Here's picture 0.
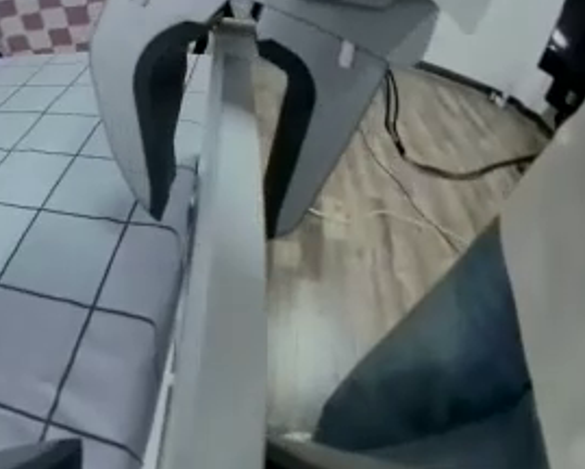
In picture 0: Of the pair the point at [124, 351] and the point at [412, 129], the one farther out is the point at [412, 129].
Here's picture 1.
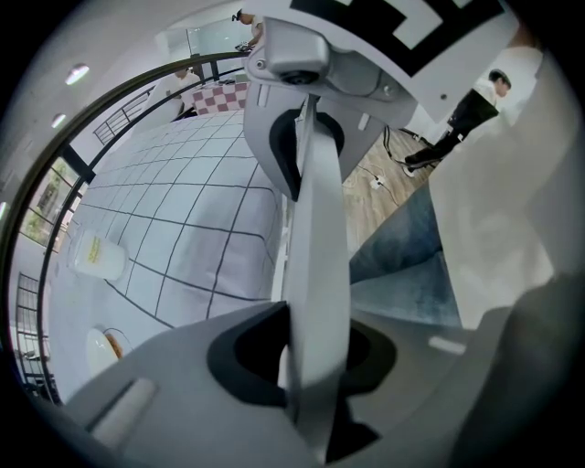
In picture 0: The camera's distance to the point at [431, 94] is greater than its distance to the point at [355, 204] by 125.5 cm.
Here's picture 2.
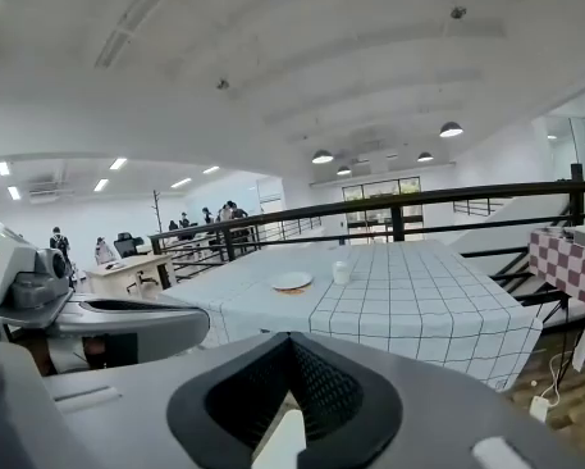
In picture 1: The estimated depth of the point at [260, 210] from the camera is 15.9 cm.
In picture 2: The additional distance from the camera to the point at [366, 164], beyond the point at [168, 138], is 336.7 cm.
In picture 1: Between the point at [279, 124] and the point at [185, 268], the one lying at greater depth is the point at [185, 268].
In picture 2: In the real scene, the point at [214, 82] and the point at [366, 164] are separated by 487.1 cm, point to point.
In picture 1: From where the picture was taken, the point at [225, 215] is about 15.4 cm away.
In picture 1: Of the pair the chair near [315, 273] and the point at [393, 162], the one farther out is the point at [393, 162].
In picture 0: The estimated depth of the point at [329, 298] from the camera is 111.0 cm.
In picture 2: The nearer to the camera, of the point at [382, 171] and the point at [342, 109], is the point at [342, 109].
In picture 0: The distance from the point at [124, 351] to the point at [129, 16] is 14.9 cm.
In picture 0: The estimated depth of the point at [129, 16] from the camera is 9.6 cm.
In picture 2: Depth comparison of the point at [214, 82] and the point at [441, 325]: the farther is the point at [214, 82].
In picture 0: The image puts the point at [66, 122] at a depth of 25.1 cm.
